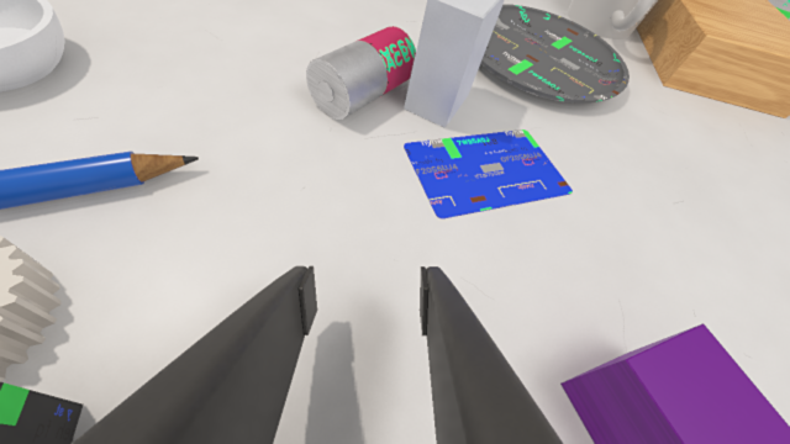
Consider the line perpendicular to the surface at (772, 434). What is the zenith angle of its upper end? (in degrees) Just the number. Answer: 0
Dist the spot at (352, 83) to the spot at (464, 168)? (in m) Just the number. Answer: 0.075
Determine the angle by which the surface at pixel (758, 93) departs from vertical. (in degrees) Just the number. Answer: 0
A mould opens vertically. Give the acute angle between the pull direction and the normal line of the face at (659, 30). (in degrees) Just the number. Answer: 90
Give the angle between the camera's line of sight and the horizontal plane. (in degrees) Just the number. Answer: 54
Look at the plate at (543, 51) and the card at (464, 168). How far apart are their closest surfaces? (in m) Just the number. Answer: 0.032
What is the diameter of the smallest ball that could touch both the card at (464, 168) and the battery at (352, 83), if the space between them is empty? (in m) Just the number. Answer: 0.032
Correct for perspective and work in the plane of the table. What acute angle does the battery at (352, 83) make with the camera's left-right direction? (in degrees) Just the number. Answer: 51
